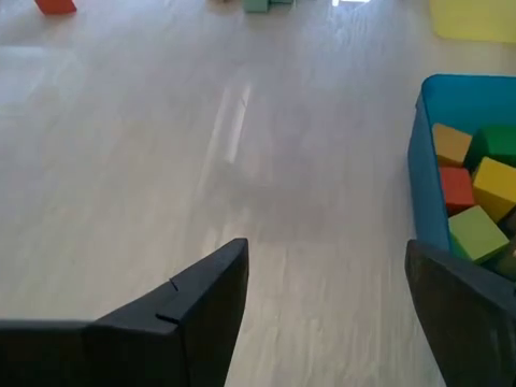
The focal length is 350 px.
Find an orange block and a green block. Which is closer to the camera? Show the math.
Orange block: at (456, 178), depth ≈ 24.0 cm
Green block: at (479, 240), depth ≈ 21.5 cm
Compare the depths: 21.5 < 24.0
Answer: green block
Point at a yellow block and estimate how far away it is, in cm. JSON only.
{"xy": [499, 178], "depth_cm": 23.7}
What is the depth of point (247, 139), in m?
0.313
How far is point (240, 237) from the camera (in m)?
0.261
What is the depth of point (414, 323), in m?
0.224
